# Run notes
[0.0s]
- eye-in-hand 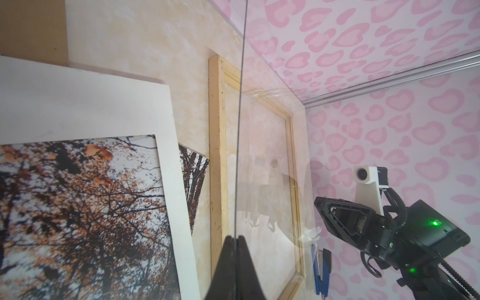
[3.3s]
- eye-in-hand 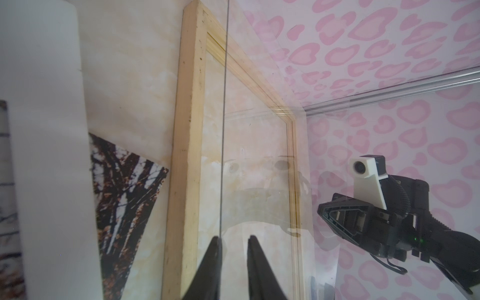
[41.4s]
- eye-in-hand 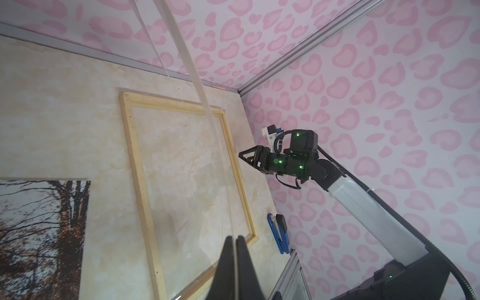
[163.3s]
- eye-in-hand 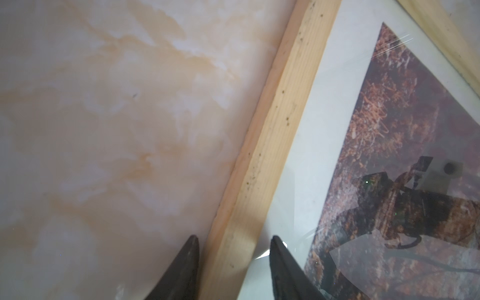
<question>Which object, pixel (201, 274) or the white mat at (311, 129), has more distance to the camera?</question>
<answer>That would be the white mat at (311, 129).</answer>
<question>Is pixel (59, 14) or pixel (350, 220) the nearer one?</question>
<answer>The nearer one is pixel (59, 14).</answer>
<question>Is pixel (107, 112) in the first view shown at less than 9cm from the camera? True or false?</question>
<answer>False.</answer>
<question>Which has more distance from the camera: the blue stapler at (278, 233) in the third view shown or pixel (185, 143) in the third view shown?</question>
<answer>The blue stapler at (278, 233) in the third view shown sits farther back.</answer>
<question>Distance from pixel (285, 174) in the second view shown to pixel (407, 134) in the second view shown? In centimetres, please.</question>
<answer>My estimate is 46.2cm.</answer>
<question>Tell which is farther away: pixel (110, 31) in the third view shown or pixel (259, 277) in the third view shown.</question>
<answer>Pixel (259, 277) in the third view shown, I'd say.</answer>
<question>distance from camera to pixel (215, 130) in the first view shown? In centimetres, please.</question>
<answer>24.1cm, roughly.</answer>
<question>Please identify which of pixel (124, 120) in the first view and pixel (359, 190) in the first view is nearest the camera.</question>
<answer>It's pixel (124, 120) in the first view.</answer>
